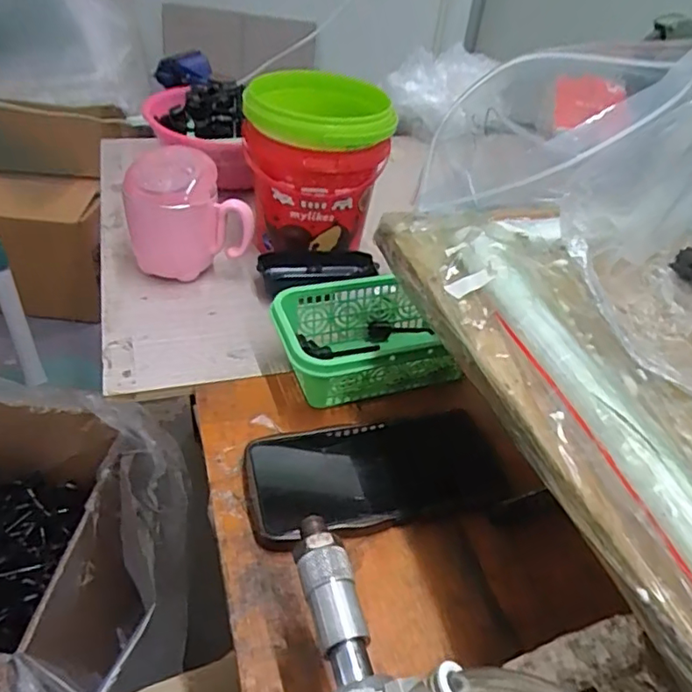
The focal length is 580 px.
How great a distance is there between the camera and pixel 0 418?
0.763 meters

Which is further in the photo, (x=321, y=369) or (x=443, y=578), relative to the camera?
(x=321, y=369)

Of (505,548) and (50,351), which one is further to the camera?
(50,351)

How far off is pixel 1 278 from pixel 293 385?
892mm

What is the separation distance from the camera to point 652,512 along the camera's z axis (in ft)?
0.663

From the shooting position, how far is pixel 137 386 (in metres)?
0.432

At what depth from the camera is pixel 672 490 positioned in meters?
0.204

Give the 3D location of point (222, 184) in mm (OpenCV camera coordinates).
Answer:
(-141, -183, 656)

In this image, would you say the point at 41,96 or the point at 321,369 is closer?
the point at 321,369

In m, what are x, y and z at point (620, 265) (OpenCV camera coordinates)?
(0.159, -0.046, 0.334)

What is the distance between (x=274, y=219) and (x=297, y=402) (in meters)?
0.195

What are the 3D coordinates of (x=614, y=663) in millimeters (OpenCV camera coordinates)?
(118, 140, 255)

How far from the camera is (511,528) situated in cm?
36.0

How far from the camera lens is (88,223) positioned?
1386 millimetres

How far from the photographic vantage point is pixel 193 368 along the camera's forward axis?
1.465ft

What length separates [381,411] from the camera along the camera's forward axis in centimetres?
43.3

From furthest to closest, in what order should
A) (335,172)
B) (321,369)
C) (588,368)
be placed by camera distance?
(335,172) > (321,369) > (588,368)

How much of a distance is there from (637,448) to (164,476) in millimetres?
554

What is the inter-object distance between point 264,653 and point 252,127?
16.03 inches

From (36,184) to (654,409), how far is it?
148.9 centimetres

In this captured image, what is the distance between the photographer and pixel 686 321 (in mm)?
306

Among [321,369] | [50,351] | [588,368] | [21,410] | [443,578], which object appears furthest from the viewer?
[50,351]

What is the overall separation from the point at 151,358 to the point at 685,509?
375mm
